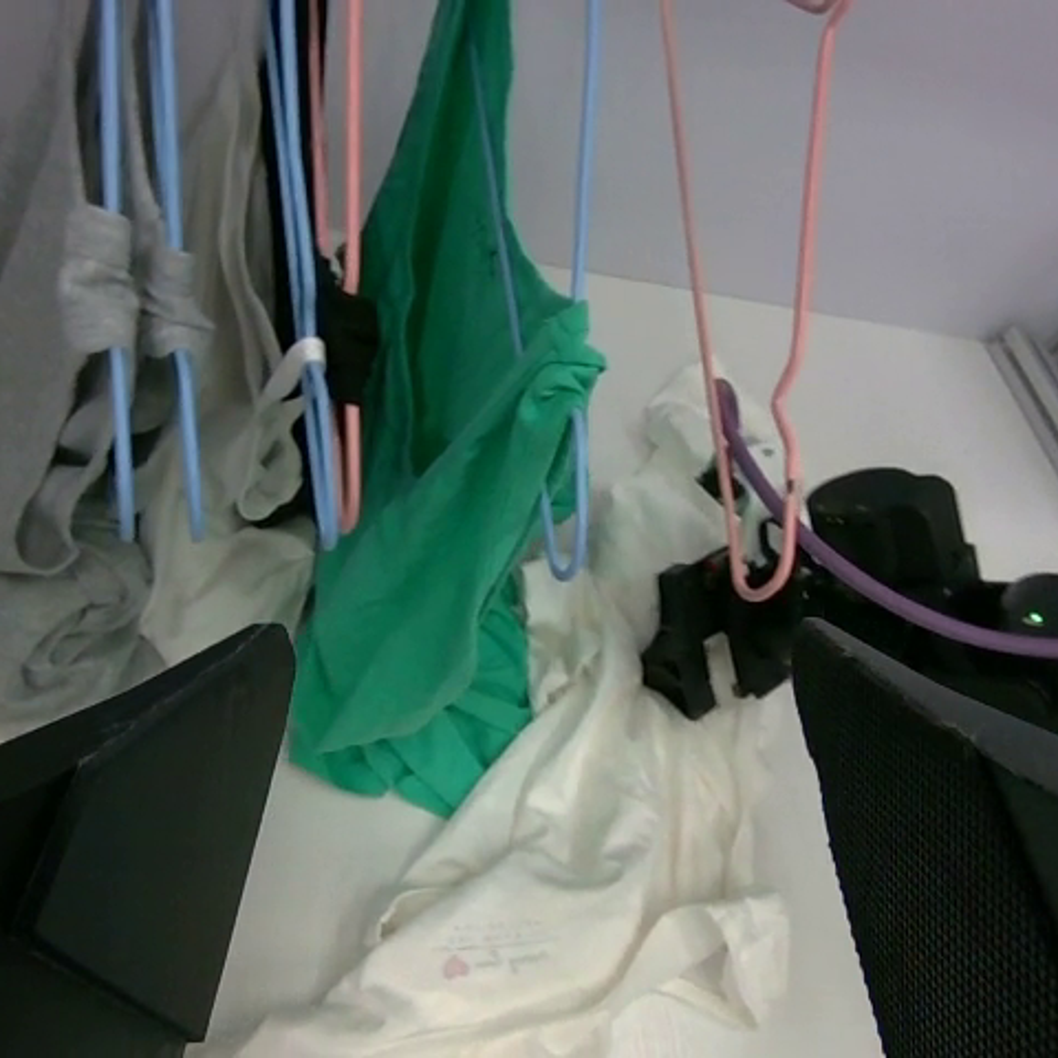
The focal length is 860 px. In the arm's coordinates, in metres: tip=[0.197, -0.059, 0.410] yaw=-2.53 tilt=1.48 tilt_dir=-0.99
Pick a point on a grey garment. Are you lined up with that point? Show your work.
Grey garment: at (12, 649)
Going straight down, the gripper lands at: (318, 964)
Error right in the image ~ -0.186 m
Error up in the image ~ 0.137 m
Image right, in the arm's axes = (cos(yaw), sin(yaw)) = (cos(-2.53), sin(-2.53)) = (-0.819, -0.574)
Image up, in the arm's axes = (-sin(yaw), cos(yaw)) = (0.574, -0.819)
Move = error right * image right + error up * image up = -0.186 * (-0.819, -0.574) + 0.137 * (0.574, -0.819) = (0.231, -0.005) m
Target = tip + move = (0.197, -0.059) + (0.231, -0.005) = (0.428, -0.064) m
Distance to move = sqrt(0.231**2 + (-0.005)**2) = 0.231 m
Lined up (within 0.02 m)? 0.231 >= 0.02, so no
